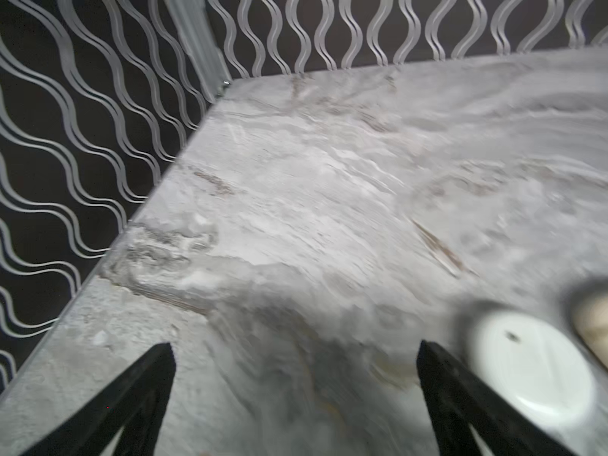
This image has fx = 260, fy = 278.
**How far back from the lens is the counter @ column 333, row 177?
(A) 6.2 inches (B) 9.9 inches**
B

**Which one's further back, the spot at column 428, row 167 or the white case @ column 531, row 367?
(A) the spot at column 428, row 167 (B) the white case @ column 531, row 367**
A

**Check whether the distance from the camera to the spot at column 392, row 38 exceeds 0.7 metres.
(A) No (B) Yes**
A

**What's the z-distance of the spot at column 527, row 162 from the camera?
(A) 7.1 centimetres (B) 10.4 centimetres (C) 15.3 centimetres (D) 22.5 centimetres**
D

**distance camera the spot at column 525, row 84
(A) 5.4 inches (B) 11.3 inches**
B

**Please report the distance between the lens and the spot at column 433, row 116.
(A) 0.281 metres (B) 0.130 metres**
A

